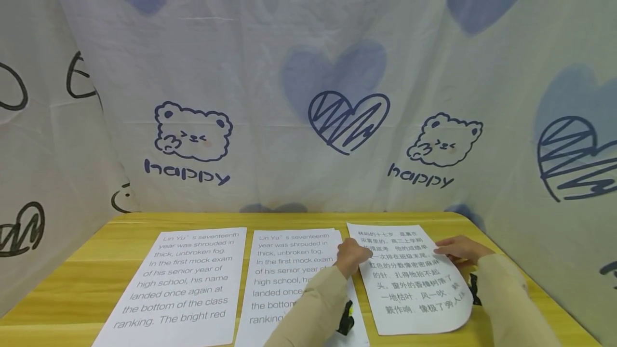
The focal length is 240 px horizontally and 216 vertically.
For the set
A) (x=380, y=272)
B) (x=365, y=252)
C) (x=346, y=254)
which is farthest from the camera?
(x=380, y=272)

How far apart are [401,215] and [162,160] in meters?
0.674

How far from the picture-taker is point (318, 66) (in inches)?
19.40

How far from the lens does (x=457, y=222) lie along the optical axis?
2.329 ft

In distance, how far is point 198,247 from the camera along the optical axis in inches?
22.37

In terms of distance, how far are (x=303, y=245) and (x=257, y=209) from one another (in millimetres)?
191

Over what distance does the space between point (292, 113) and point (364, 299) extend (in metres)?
0.448

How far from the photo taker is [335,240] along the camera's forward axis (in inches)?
24.18

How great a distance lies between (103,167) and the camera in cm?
59.4

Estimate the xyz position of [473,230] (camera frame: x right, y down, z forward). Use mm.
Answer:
(461, 176, 683)

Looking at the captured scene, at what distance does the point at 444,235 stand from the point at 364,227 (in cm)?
21.5

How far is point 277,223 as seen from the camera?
66.3 centimetres

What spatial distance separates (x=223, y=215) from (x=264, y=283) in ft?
0.914

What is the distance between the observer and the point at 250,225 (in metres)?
0.651

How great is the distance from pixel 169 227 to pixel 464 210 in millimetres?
863

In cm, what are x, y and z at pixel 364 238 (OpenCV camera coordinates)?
(14.0, 18.5, 62.3)

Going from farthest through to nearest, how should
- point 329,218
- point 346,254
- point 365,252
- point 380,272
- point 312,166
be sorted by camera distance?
point 329,218 → point 312,166 → point 380,272 → point 365,252 → point 346,254

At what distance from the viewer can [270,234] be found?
61.8cm

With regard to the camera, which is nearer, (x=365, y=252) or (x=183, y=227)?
(x=365, y=252)

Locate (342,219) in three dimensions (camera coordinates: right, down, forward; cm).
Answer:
(9.1, 14.4, 69.0)

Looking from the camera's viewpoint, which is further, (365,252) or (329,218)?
(329,218)

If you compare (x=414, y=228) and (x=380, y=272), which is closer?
(x=380, y=272)

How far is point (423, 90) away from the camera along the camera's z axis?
0.541 m
